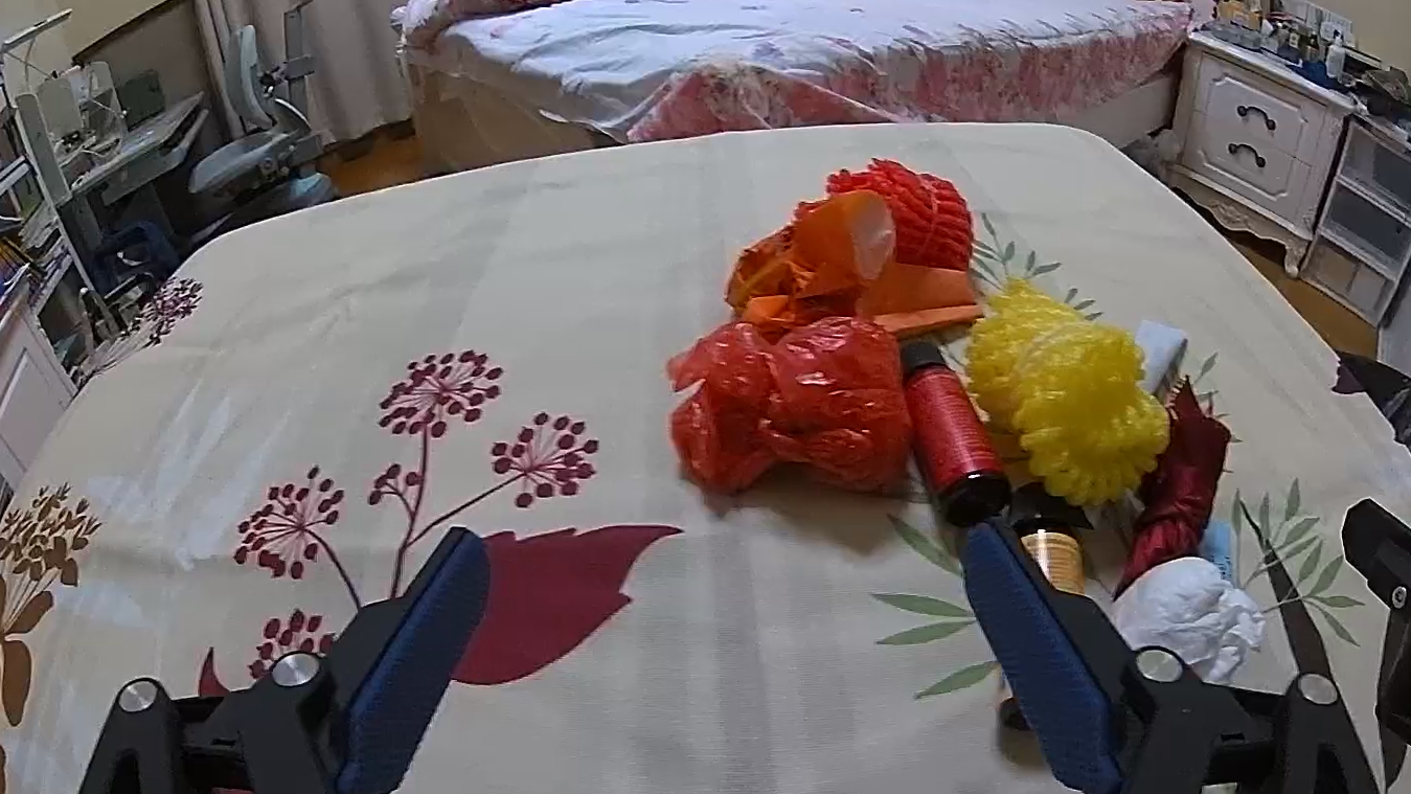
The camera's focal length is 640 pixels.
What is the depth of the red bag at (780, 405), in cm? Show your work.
Actual span: about 7.2 cm
Edges: (676, 409), (904, 402)
Apparent span = sqrt((904 - 676)^2 + (409 - 402)^2) = 228 px
Depth = focal length * actual span / apparent span = 640 * 7.2 / 228 = 20.2 cm
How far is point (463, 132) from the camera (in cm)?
158.3
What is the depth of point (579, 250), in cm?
33.5
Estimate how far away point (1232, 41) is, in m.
1.226
